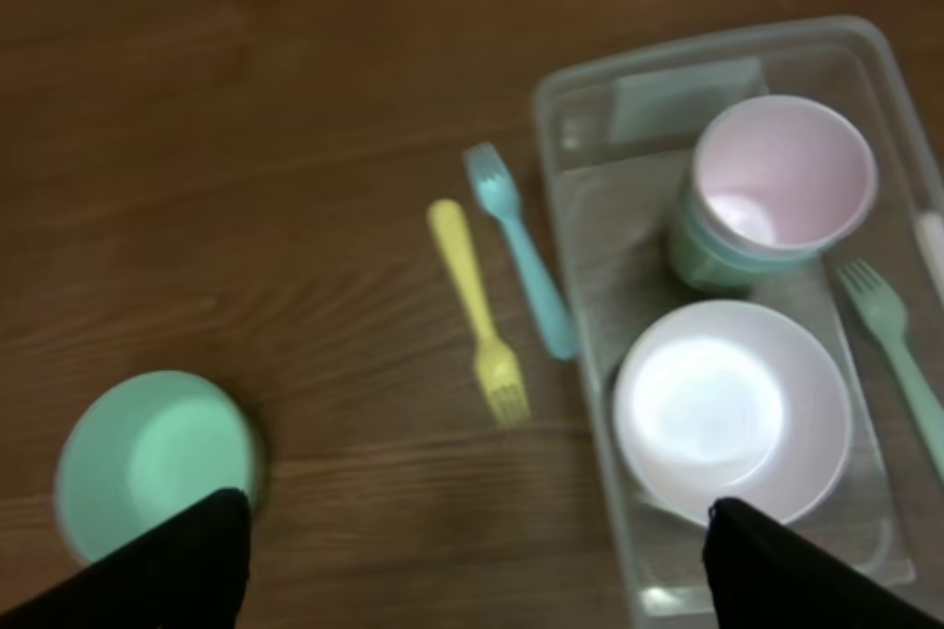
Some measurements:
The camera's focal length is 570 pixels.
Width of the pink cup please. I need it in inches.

3.2

